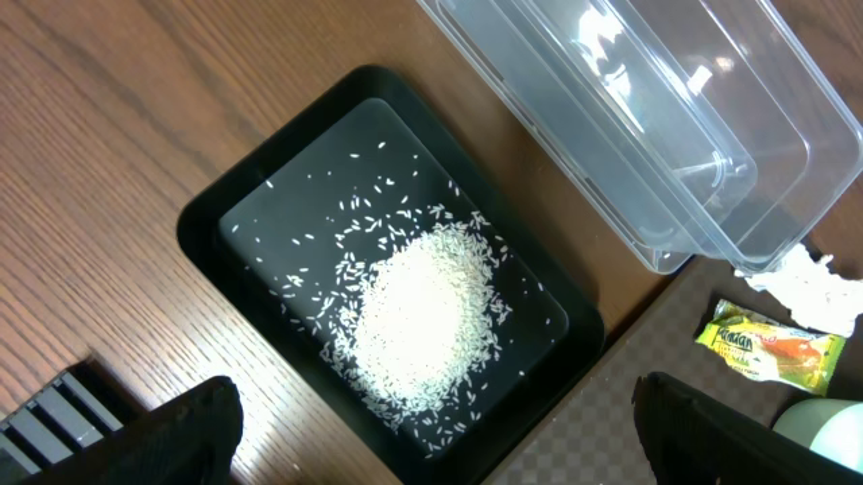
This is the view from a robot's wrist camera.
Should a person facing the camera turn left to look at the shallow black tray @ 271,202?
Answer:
no
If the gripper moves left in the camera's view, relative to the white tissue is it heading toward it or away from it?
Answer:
away from it
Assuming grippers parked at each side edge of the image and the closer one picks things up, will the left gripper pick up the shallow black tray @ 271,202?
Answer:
yes
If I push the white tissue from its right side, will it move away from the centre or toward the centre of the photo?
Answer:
toward the centre
